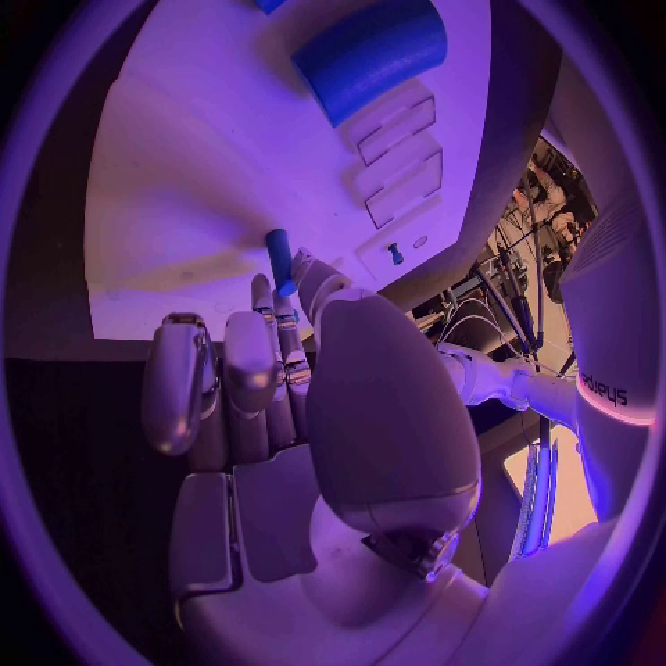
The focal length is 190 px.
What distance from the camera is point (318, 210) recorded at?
0.137 meters

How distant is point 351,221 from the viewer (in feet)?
0.531

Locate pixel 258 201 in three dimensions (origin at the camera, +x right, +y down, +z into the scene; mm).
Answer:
(-46, -70, 109)

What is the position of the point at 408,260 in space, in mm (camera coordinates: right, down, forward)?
(127, -91, 269)

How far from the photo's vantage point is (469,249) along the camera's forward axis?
13.83 inches

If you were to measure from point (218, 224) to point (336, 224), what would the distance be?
3.89 inches

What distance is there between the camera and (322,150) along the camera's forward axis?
0.311 feet

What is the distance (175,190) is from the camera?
0.073 m

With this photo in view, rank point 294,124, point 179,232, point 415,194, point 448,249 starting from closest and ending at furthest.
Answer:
point 294,124 → point 179,232 → point 415,194 → point 448,249

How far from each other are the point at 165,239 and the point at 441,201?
264 mm

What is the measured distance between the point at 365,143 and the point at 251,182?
2.79 inches

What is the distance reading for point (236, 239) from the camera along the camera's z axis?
5.00 inches

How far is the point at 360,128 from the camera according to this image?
0.275 feet

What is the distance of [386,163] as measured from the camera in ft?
0.333

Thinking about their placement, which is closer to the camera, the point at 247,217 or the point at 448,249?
the point at 247,217

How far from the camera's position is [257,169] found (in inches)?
3.53

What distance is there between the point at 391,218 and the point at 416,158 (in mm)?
50

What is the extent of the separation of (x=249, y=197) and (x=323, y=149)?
0.175 feet

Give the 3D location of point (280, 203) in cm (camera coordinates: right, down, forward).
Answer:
(-3.3, -7.3, 11.8)

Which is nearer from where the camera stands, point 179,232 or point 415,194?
point 179,232

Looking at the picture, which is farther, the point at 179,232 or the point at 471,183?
the point at 471,183

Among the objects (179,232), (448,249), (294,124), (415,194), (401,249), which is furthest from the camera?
(448,249)

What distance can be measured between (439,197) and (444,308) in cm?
137.0
